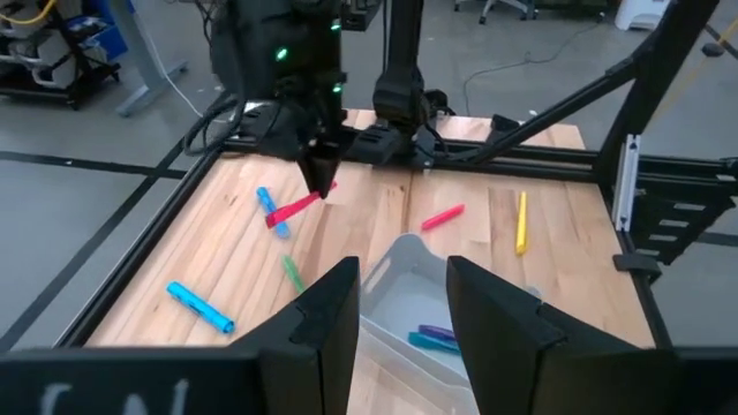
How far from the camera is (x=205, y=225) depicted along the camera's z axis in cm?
62.3

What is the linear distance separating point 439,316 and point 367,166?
0.330 metres

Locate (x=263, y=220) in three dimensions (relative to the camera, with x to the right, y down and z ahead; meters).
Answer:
(-0.182, 0.016, 0.625)

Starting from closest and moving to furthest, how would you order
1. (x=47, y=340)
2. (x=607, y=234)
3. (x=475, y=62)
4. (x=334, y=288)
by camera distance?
(x=334, y=288), (x=607, y=234), (x=47, y=340), (x=475, y=62)

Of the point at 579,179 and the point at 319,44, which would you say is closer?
the point at 319,44

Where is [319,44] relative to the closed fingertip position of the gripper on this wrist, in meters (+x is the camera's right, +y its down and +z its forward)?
(-0.058, -0.172, 0.232)

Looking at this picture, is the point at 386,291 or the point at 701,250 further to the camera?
the point at 701,250

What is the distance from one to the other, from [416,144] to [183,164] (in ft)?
5.855

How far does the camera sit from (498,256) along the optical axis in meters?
0.564

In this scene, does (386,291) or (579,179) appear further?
(579,179)

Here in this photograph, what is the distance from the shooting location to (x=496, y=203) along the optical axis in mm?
640

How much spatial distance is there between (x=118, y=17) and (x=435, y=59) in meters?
2.118

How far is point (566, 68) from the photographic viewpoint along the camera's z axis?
2701 millimetres

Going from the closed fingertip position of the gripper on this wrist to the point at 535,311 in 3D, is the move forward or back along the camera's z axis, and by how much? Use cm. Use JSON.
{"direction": "back", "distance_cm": 3.9}

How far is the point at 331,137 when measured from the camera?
40.0 cm

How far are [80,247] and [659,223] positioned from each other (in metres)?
2.106

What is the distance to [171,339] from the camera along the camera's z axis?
48.5cm

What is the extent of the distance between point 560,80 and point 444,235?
2514 millimetres

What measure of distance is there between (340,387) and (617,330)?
0.530m

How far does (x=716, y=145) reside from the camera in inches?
79.88

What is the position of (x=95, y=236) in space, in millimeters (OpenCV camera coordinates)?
(-1284, 120, 1715)

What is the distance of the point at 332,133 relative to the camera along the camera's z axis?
396 millimetres

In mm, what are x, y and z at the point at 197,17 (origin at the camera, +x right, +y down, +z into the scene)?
(-1668, -1852, 3544)

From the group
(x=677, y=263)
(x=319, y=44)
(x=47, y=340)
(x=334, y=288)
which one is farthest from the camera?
(x=677, y=263)

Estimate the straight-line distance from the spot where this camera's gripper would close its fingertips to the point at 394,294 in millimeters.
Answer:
421

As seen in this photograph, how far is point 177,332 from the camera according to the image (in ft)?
1.612

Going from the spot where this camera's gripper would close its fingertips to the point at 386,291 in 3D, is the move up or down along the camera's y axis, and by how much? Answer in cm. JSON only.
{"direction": "down", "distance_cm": 9.1}
